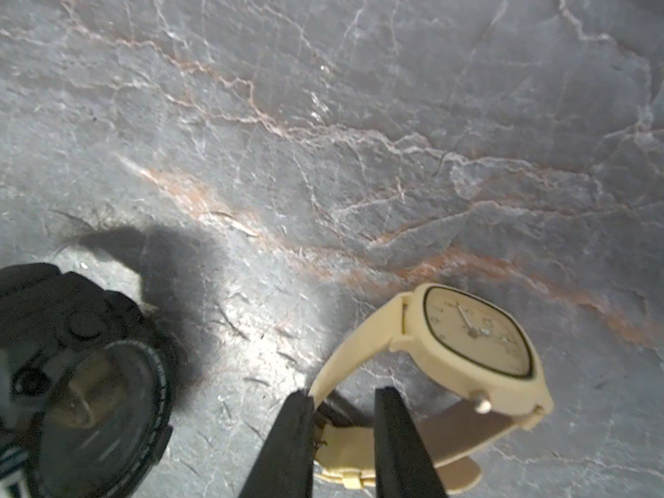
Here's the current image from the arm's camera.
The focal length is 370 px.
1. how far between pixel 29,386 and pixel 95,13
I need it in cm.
9.2 centimeters
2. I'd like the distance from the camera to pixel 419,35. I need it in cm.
9.3 centimeters
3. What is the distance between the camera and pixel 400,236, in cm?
11.0 centimeters
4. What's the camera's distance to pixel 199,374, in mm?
131 millimeters
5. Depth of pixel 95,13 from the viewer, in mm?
100 millimeters
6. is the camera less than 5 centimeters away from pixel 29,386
no
